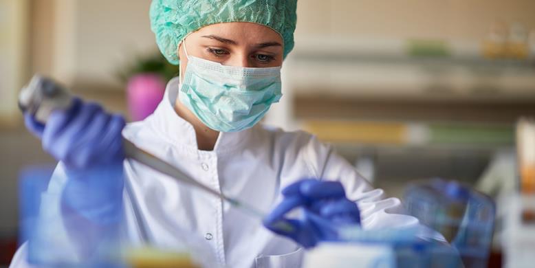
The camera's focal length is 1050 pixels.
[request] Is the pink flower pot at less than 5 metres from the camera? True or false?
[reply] true
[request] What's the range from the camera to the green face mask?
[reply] 1.35 metres
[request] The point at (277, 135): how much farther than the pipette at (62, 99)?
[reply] 0.45 metres
